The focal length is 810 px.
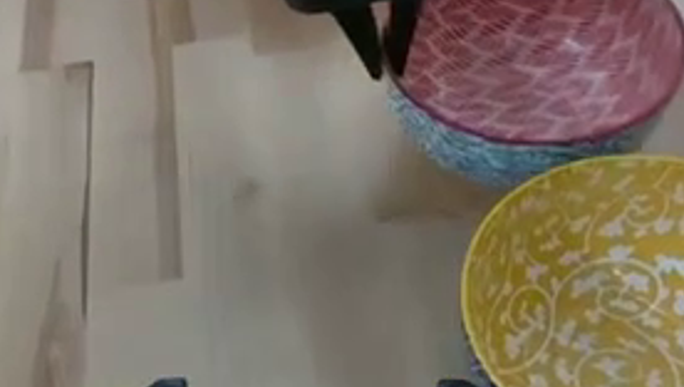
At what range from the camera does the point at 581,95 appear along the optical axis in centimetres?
37.8

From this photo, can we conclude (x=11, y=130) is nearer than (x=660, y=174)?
No

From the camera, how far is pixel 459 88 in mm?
384

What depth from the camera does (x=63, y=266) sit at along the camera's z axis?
35.1cm

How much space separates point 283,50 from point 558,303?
202 mm

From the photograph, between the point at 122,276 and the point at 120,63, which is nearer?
the point at 122,276

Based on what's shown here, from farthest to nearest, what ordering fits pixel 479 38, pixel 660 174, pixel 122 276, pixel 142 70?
1. pixel 142 70
2. pixel 479 38
3. pixel 122 276
4. pixel 660 174

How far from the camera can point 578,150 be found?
1.071ft

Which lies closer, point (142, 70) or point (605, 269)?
point (605, 269)

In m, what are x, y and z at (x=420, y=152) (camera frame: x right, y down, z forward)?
(0.035, -0.018, 0.383)

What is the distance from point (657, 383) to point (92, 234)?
242 mm

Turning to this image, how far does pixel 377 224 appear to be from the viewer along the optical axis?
1.175 ft

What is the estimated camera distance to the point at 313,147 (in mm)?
389

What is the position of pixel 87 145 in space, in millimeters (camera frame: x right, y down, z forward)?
(-129, -25, 399)

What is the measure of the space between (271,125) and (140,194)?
0.241 ft

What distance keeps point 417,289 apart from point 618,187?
85 mm

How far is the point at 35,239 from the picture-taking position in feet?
1.19

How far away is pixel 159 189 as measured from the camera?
0.38 m

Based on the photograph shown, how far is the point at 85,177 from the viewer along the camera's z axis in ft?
1.26

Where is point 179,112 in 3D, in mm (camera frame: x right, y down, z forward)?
(-84, -41, 410)

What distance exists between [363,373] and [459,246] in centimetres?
7.2

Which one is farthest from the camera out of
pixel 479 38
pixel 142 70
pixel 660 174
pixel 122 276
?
pixel 142 70

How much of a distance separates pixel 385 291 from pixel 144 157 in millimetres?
141
